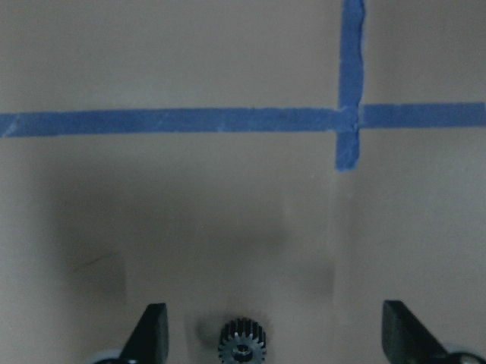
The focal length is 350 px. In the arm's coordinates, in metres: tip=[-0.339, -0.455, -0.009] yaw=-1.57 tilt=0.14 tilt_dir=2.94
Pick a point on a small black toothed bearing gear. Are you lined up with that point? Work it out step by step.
Small black toothed bearing gear: pixel (241, 340)
Going straight down, the gripper lands at: (272, 308)
Gap right in the picture ≈ -0.014 m
Gap up in the picture ≈ -0.017 m
Picture right, in the arm's axes = (cos(yaw), sin(yaw)) = (cos(-1.57), sin(-1.57)) = (0.001, -1.000)
Picture up, in the arm's axes = (-sin(yaw), cos(yaw)) = (1.000, 0.001)
Move = gap right × picture right + gap up × picture up = -0.014 × (0.001, -1.000) + (-0.017) × (1.000, 0.001) = (-0.017, 0.014) m
Target = tip + move = (-0.339, -0.455) + (-0.017, 0.014) = (-0.356, -0.441) m
Length of the move = √((-0.017)² + 0.014²) = 0.022 m
Lined up (within 0.02 m)? 0.022 ≥ 0.02, so no
